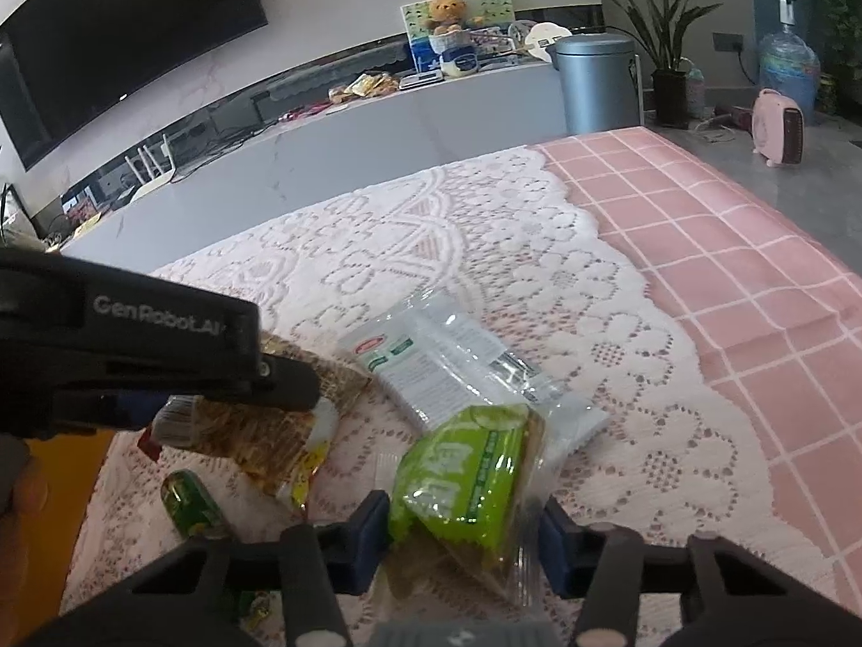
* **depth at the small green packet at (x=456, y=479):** 0.120 m
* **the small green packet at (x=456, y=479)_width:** 0.032 m
